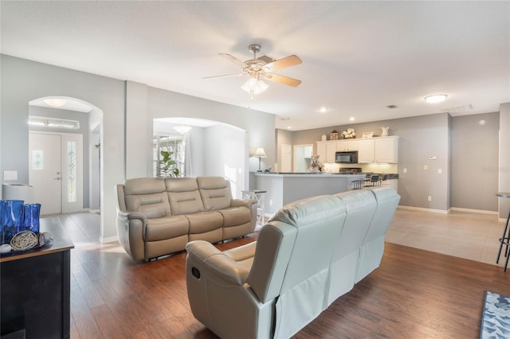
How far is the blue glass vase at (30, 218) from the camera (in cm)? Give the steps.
Endpoints: (36, 203), (34, 233)
Real size: about 17.5 cm
Size in the image = sqrt((36 - 34)^2 + (233 - 203)^2) = 30 px
Focal length: about 250 px
Distance from the camera = focal length * real size / size in the image = 250 * 17.5 / 30 = 145.8 cm
